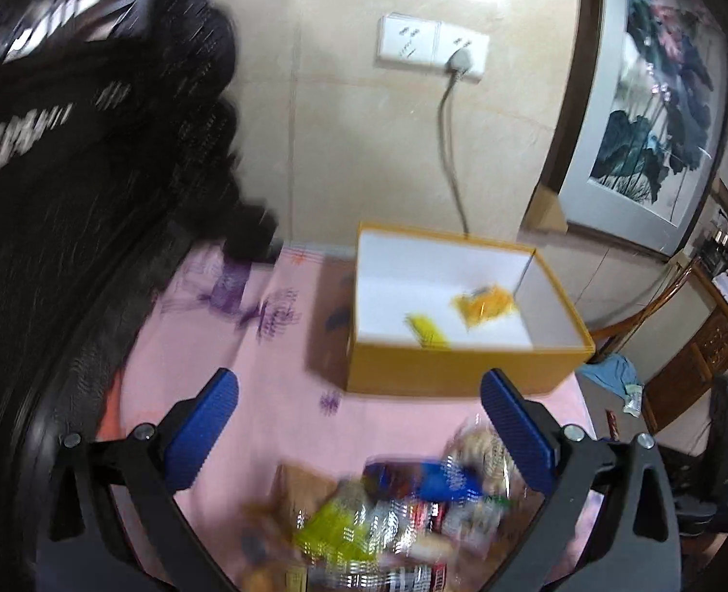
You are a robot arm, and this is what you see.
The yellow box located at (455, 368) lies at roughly 12.5 in from the camera.
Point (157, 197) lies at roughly 15.3 in from the camera.
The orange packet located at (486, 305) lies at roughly 18.7 in from the camera.
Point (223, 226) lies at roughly 18.5 in from the camera.
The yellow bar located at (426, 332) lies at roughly 18.0 in from the camera.
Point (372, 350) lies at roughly 11.6 in from the camera.
